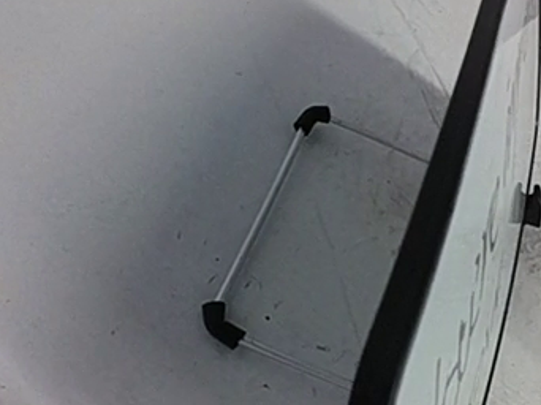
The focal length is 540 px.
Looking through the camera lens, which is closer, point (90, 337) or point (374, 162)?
point (90, 337)

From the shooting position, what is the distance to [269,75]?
353mm

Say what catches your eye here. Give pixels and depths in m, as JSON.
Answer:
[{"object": "whiteboard", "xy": [453, 211], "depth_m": 0.080}]

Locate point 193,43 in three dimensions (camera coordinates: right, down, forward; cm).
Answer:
(-5.3, -10.6, 35.0)

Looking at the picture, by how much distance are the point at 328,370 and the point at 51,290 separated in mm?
145

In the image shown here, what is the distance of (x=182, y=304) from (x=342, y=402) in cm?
9.4

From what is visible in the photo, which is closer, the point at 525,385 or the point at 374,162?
the point at 525,385

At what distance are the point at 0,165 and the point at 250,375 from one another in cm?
17.6

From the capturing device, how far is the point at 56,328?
0.24m

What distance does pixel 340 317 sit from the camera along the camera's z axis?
0.917 feet

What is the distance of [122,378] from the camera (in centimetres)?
23.7

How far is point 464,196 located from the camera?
3.43 inches

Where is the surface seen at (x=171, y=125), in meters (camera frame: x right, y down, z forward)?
(-0.059, -0.045, 0.314)

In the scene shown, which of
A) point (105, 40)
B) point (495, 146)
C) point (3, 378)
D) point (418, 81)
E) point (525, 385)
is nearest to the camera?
point (495, 146)

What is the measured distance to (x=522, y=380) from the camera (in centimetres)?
28.5

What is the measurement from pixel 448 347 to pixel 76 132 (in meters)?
0.26

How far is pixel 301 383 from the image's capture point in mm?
257

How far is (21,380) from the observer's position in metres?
0.23
